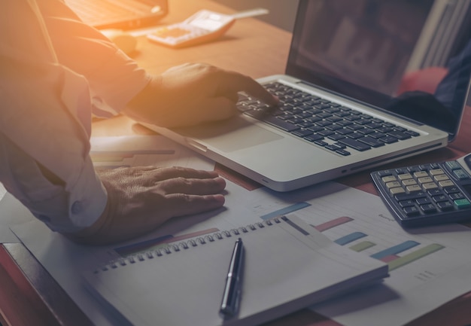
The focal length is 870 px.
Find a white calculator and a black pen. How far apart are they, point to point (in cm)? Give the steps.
White calculator: at (193, 29), depth ≈ 165.4 cm
Black pen: at (233, 281), depth ≈ 81.5 cm
Difference in the image plane ≈ 37.3 cm
Depth difference = 165.4 - 81.5 = 83.9 cm
Total distance = sqrt(difference in the image plane^2 + depth difference^2) = sqrt(37.3^2 + 83.9^2) = 91.8 cm
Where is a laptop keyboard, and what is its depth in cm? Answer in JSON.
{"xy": [323, 121], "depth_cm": 115.9}
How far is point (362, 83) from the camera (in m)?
1.240
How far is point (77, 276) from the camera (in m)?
0.857
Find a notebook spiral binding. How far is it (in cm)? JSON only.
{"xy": [186, 244], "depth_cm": 87.9}
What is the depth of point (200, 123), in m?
1.173
